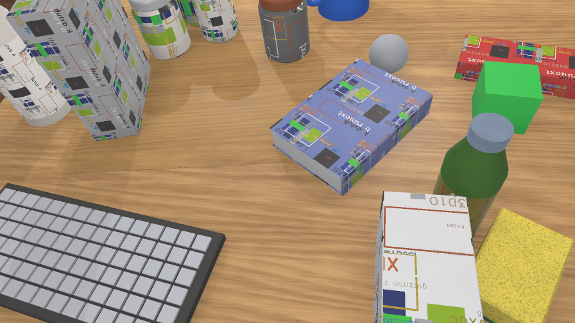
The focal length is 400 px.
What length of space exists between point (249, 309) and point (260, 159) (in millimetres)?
186

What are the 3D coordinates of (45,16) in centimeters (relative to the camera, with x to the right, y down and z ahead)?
(-24.6, -14.7, 40.1)

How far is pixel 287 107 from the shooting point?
54.8 cm

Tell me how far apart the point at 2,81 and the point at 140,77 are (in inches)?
6.67

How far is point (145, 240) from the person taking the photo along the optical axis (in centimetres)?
42.2

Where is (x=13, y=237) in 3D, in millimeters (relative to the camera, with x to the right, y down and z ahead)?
(-308, 85, 445)

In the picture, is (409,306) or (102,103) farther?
(102,103)

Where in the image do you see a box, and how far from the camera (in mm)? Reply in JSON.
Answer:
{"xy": [88, 59], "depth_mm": 446}

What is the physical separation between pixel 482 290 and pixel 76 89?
484 millimetres

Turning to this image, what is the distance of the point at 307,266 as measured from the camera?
40.3 centimetres

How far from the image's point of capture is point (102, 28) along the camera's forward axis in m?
0.478

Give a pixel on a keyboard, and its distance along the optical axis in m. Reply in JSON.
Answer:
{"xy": [99, 261], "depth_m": 0.415}

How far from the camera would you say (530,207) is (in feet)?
1.368

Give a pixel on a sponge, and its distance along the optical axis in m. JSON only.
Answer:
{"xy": [520, 269], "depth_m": 0.343}

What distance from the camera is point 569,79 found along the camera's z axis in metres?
0.487

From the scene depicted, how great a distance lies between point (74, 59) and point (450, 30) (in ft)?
1.744

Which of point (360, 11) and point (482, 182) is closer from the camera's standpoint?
point (482, 182)

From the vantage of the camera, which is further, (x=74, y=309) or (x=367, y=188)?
(x=367, y=188)

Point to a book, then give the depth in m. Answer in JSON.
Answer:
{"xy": [350, 124], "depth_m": 0.472}

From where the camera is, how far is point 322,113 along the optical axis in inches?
19.24

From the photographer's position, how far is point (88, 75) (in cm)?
46.1
